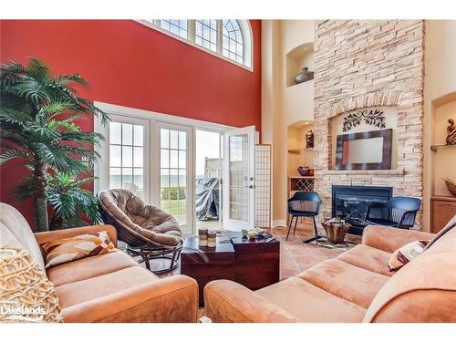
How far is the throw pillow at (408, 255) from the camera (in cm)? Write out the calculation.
Endpoints: (388, 269), (429, 240)
Actual span ≈ 32.4 cm
Span in pixels = √((429 - 388)² + (269 - 240)²) = 50 px
Focal length ≈ 240 px
Depth = focal length × actual span / span in pixels = 240 × 32.4 / 50 = 155.5 cm
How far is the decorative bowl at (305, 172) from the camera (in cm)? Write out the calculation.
Endpoints: (297, 170), (313, 170)
Actual span ≈ 35.3 cm
Span in pixels = 313 - 297 = 16 px
Depth = focal length × actual span / span in pixels = 240 × 35.3 / 16 = 529.5 cm
